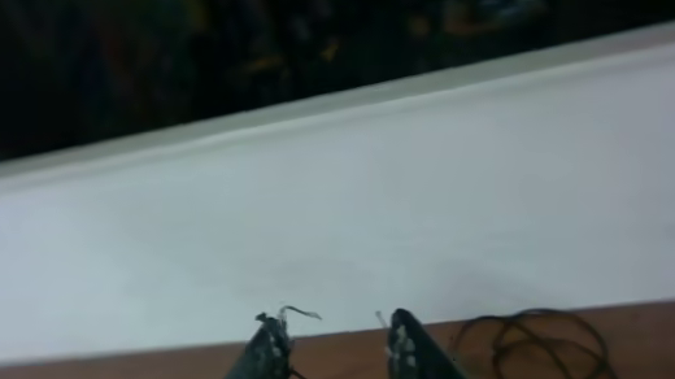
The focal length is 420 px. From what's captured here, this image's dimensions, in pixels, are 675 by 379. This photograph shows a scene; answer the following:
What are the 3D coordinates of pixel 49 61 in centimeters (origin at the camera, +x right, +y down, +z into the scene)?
(-73.5, -32.7, 105.2)

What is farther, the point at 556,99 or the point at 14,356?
the point at 14,356

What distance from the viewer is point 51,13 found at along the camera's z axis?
1.036 meters

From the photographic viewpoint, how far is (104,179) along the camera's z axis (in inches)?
22.41

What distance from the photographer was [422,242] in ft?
1.922

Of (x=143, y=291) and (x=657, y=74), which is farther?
(x=143, y=291)

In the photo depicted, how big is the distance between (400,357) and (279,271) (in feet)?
1.866

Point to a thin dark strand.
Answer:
[309, 314]

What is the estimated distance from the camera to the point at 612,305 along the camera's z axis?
62.0cm

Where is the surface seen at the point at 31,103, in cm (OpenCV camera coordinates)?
(-78.3, -22.1, 104.9)

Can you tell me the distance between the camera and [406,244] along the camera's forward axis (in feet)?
1.931

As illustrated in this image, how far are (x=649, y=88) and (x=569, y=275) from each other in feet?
0.873

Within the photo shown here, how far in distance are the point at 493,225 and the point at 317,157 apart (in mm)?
252

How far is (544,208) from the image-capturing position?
54.9 cm

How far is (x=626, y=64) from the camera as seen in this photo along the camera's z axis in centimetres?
46.2

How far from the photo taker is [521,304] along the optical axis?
24.75 inches

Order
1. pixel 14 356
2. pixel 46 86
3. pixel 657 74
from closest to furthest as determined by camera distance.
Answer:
1. pixel 657 74
2. pixel 14 356
3. pixel 46 86

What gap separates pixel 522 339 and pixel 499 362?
0.054 meters
